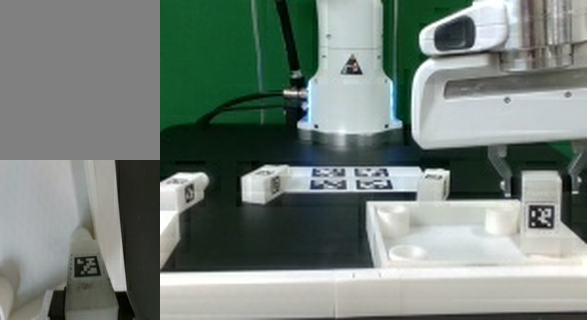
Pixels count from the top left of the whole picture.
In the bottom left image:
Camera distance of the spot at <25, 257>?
14.7 cm
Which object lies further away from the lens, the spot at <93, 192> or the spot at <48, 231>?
the spot at <48, 231>
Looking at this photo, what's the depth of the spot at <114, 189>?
11.9 cm
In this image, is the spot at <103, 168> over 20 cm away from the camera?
nope
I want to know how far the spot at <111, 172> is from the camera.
11.6 cm
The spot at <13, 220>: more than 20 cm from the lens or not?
nope
